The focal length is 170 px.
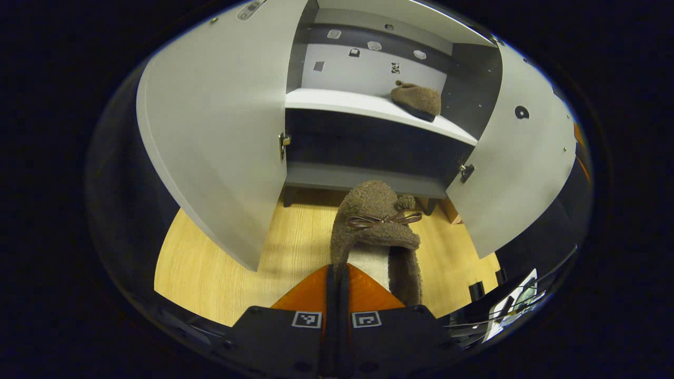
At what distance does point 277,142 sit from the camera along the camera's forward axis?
0.305 metres

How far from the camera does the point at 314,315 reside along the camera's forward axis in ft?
0.185

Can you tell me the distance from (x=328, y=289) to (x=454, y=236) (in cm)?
63.0

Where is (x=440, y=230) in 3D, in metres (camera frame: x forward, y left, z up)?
(0.522, -0.381, -0.162)

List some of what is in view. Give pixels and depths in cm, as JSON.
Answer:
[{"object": "shoe cabinet", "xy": [368, 173], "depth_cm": 49.4}, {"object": "white shelf", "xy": [337, 102], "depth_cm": 31.3}]

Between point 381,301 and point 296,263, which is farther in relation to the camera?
point 296,263

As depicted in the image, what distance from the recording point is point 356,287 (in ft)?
0.299

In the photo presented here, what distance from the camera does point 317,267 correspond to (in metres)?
0.397

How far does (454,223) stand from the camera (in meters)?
0.551

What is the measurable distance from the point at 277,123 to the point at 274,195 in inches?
6.41

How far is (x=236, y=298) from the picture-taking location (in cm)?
28.2

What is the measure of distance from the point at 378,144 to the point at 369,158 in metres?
0.130

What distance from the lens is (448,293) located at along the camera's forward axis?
13.27 inches

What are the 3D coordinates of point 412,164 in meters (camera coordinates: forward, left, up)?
(0.571, -0.277, 0.113)

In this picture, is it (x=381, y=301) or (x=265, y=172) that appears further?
(x=265, y=172)

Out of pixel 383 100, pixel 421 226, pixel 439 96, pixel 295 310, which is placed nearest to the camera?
pixel 295 310

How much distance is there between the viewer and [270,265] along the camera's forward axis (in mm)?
378

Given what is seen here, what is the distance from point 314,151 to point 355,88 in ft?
0.966
